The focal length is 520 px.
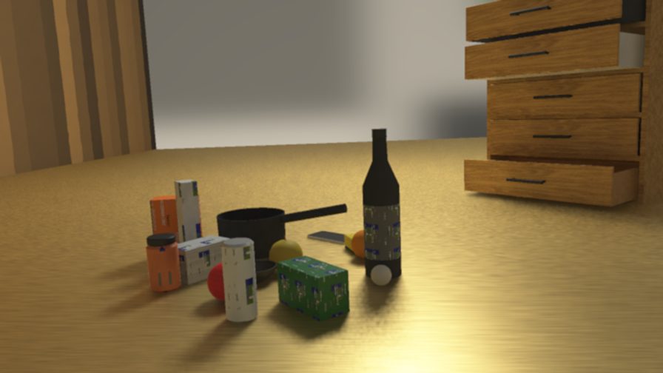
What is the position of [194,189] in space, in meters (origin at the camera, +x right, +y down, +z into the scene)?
(-0.311, 0.006, 1.185)

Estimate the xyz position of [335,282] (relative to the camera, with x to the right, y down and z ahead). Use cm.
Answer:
(0.7, 15.9, 86.4)

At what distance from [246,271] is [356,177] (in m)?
1.841

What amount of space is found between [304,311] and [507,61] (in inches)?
51.01

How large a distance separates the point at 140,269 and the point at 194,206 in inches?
7.56

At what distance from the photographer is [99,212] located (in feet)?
6.412

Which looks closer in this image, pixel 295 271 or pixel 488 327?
pixel 488 327

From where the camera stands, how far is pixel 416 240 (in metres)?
1.350

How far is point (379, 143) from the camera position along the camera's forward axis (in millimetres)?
1034

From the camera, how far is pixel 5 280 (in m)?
1.157

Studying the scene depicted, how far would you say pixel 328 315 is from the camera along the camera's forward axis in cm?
86.2

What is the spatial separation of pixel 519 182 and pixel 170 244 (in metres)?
1.258

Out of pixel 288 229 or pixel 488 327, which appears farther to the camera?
pixel 288 229

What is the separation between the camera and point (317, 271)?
0.879 m

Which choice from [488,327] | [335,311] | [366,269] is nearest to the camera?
[488,327]

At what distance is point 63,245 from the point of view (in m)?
1.461

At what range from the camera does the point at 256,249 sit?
1234 mm

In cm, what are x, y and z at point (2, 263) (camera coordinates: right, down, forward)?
(-81.8, 19.2, 129.4)

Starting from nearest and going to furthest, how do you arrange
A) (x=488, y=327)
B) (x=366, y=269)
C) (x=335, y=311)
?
1. (x=488, y=327)
2. (x=335, y=311)
3. (x=366, y=269)

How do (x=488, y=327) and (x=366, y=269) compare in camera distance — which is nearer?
(x=488, y=327)

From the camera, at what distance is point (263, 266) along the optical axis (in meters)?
1.114

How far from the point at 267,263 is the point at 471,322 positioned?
0.463 meters

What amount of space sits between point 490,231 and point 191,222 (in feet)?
2.575
